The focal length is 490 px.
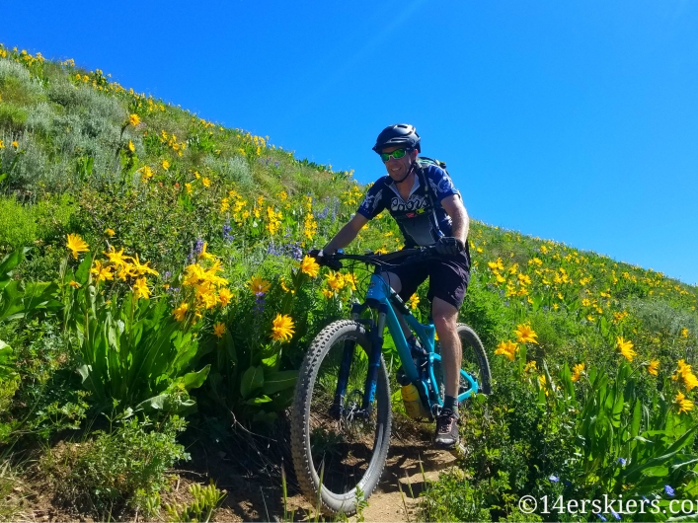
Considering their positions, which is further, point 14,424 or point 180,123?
point 180,123

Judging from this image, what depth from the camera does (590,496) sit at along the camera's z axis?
2.91 m

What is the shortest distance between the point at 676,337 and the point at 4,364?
940 cm

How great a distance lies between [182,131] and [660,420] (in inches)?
412

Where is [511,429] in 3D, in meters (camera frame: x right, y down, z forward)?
(1.11, 1.15, 3.35)

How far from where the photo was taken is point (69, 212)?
5.01 metres

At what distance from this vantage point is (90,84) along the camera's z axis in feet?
38.1

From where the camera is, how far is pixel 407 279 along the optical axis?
13.7 feet

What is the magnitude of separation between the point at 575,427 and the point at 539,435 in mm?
276

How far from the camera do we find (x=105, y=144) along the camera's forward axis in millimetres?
8081

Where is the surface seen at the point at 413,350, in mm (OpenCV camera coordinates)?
(513, 714, 3917)

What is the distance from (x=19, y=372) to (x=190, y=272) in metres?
1.07

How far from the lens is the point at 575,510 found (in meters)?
2.84

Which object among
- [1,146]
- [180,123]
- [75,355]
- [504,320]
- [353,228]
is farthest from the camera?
[180,123]

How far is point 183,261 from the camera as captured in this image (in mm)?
4596

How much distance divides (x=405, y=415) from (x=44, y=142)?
656cm

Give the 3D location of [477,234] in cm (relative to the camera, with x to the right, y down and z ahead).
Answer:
(364, -77, 1389)

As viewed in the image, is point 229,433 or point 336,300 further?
point 336,300

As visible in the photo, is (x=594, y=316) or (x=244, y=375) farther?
(x=594, y=316)

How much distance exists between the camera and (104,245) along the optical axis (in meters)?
4.43

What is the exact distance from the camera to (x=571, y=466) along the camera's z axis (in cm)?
305

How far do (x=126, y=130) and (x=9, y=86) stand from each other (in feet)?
6.83

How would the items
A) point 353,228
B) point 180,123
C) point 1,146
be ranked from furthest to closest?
point 180,123, point 1,146, point 353,228
